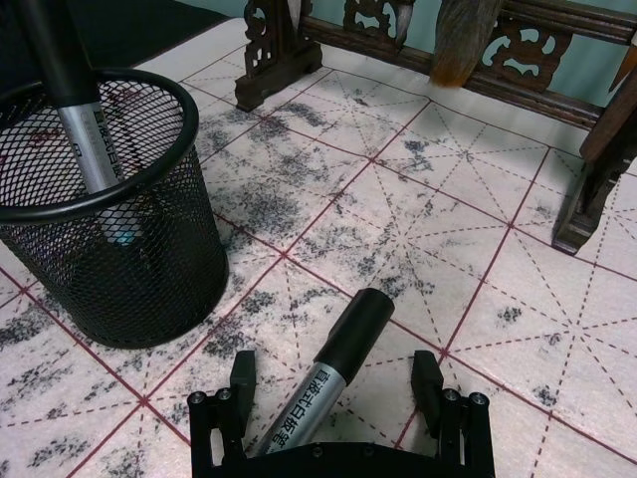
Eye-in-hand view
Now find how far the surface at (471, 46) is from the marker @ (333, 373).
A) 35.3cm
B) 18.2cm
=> B
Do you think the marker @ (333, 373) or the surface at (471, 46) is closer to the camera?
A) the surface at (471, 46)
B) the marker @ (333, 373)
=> B
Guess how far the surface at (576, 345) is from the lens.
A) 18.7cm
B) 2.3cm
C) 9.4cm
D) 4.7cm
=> A
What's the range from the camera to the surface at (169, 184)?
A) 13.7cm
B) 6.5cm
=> A
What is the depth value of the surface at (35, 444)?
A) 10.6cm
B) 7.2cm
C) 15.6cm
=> C
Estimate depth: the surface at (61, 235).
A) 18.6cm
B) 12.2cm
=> B
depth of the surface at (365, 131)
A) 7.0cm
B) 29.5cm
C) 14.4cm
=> B
